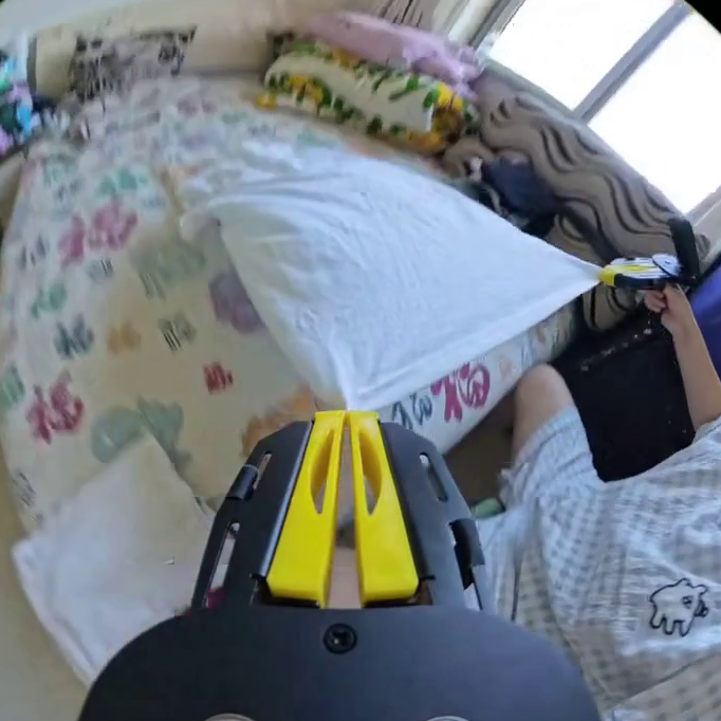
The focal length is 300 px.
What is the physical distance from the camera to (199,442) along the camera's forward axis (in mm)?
460

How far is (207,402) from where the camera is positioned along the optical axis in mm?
495

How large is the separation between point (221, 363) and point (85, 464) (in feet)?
1.026

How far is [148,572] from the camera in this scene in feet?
0.941

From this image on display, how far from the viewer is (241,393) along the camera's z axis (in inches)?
20.58

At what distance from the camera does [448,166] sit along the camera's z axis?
1355mm

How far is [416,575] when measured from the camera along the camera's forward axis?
56 millimetres

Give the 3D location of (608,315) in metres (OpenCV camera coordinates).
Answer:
(1.106, -0.241, 1.066)

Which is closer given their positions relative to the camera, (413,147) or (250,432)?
(250,432)

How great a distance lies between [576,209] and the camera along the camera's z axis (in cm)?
106.5

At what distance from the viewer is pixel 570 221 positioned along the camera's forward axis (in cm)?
110.1

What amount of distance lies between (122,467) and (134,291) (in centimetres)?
35.7

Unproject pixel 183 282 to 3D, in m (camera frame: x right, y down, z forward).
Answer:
(-0.375, -0.177, 0.563)

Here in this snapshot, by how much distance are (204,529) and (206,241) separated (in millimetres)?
605

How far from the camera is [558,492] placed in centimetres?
52.2

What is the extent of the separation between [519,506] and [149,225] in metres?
1.074

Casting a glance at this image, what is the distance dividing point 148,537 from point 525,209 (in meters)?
1.438

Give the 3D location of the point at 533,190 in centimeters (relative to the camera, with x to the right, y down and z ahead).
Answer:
(70.0, -71.3, 100.6)

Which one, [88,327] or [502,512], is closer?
[88,327]

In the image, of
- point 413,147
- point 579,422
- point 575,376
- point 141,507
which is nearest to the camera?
point 141,507

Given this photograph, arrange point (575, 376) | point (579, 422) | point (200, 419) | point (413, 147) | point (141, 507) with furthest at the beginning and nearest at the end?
point (413, 147)
point (575, 376)
point (579, 422)
point (200, 419)
point (141, 507)

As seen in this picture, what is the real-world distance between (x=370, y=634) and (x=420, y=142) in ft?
5.553

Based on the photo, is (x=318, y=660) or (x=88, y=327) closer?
(x=318, y=660)
